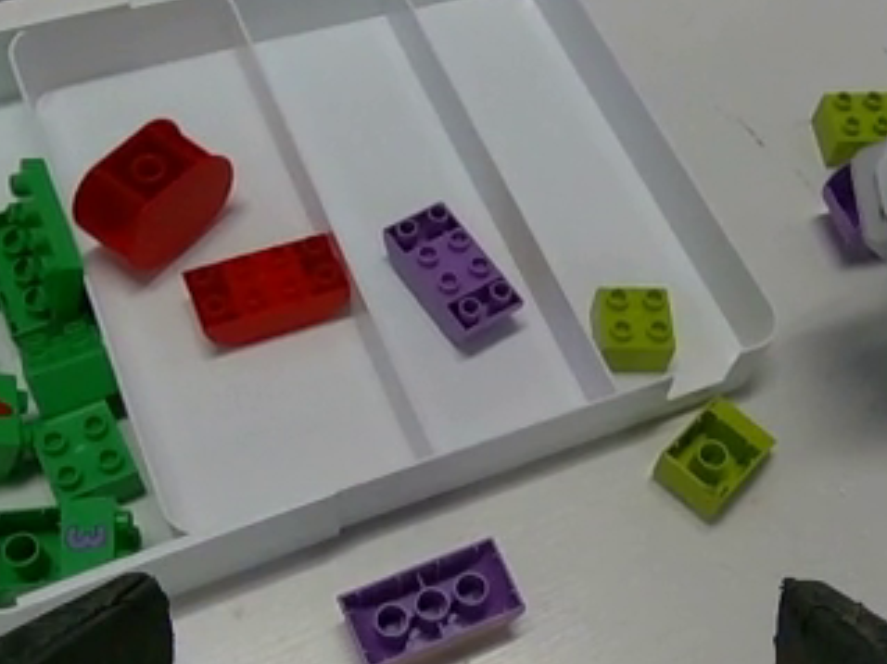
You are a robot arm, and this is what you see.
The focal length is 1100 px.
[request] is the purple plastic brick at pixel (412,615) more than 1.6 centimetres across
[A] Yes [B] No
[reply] [A]
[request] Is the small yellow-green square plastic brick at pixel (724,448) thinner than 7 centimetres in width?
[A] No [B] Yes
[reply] [B]
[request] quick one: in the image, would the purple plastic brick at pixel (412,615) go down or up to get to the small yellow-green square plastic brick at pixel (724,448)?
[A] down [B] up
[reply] [B]
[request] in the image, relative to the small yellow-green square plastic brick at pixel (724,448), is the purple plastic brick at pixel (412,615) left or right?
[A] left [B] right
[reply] [A]
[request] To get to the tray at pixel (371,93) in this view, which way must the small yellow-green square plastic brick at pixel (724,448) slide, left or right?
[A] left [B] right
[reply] [A]
